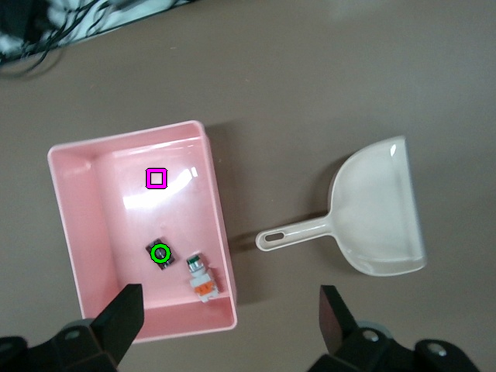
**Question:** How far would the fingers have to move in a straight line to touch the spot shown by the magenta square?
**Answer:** roughly 16.6in

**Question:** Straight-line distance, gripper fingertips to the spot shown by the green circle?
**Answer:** roughly 16.1in

